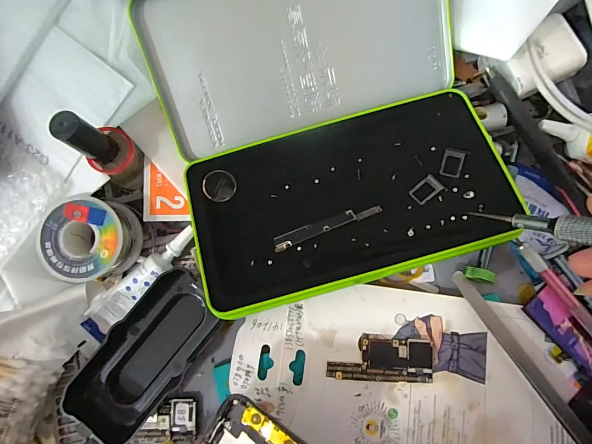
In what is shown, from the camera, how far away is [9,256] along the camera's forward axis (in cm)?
19.6

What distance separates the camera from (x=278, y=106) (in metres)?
0.223

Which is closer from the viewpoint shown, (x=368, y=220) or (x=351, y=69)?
(x=368, y=220)

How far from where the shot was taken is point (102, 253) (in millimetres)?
200

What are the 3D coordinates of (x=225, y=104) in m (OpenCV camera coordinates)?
(-0.047, -0.079, 0.219)

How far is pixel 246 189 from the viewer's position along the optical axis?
0.692 ft

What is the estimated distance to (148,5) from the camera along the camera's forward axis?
19.7 cm

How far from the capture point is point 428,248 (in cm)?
19.2

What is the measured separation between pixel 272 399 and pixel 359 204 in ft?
0.451

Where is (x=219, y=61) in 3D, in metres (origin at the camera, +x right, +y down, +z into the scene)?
(-0.049, -0.104, 0.212)

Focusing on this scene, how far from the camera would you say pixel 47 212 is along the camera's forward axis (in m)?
0.202

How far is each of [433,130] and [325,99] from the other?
73mm

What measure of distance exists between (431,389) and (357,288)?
0.078m

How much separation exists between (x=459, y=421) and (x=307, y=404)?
9.7cm

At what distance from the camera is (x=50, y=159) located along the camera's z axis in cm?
20.9

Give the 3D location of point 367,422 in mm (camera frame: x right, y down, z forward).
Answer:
(45, 127, 208)

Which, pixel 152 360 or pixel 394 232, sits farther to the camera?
pixel 152 360

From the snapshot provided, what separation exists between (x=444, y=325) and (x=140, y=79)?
25.8 cm

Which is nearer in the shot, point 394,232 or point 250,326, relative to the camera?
point 394,232

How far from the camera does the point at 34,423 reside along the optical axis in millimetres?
213

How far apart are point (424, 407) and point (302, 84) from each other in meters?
0.225
